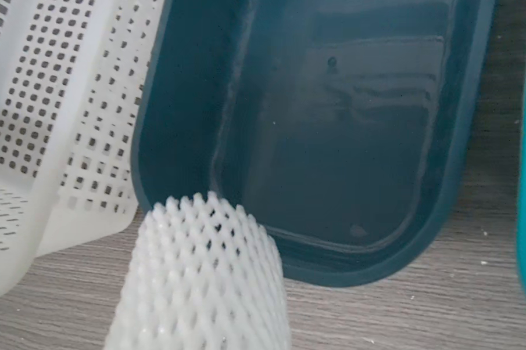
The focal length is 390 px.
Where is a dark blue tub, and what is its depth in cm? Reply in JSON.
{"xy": [310, 93], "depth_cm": 24.9}
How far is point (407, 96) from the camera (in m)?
0.226
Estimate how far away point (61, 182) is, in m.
0.180
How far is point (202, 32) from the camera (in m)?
0.232
